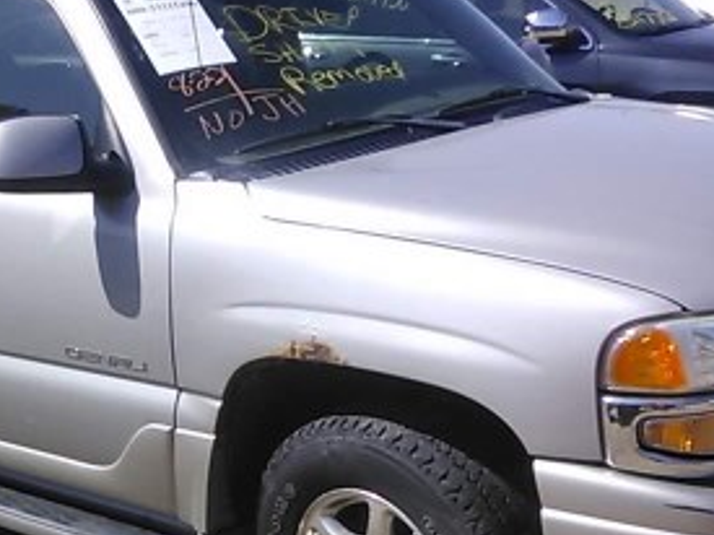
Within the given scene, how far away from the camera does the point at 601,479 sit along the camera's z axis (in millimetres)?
3055

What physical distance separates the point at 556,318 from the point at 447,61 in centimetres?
163

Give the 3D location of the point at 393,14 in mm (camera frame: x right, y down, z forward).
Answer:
(105, -749, 4619)

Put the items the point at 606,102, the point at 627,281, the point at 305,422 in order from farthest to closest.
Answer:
the point at 606,102 > the point at 305,422 > the point at 627,281

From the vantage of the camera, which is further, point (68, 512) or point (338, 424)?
point (68, 512)

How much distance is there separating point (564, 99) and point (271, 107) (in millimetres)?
1063

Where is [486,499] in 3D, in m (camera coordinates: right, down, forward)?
(0.27, 0.49, 3.23)

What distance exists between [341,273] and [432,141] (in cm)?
72

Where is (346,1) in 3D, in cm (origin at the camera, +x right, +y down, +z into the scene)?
(-3, -77, 452)

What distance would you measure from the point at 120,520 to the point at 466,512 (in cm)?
120

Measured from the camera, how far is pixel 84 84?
3990mm

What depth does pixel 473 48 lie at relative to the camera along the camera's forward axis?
4.68 meters

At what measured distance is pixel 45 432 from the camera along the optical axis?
408 cm

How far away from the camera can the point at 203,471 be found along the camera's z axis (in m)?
3.71

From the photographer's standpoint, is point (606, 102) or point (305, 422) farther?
point (606, 102)

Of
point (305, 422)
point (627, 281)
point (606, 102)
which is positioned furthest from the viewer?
point (606, 102)

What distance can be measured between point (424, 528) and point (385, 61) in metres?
1.53

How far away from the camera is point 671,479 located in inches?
119

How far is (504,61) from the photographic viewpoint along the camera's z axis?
15.4 ft

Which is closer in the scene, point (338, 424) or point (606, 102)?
point (338, 424)

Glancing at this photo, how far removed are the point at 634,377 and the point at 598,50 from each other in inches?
241

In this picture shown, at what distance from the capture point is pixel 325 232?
345cm

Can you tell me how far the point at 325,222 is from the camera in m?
3.47
